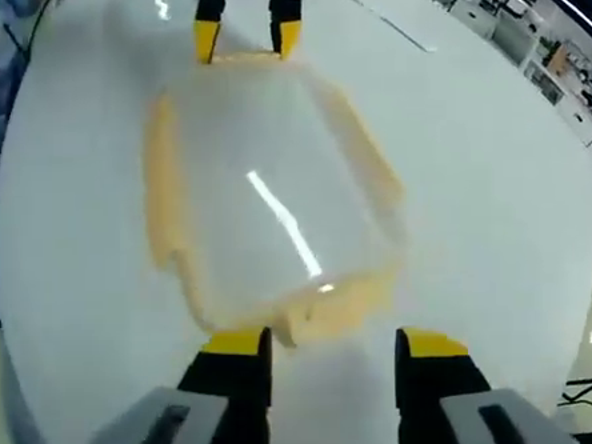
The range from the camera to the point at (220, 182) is 6.6 inches.
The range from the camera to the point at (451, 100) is 11.8 inches.
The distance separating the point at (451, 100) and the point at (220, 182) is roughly 12.2 inches.
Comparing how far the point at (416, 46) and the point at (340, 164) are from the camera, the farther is the point at (416, 46).
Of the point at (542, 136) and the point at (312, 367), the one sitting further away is the point at (542, 136).
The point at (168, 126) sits 7.0 inches from the camera.
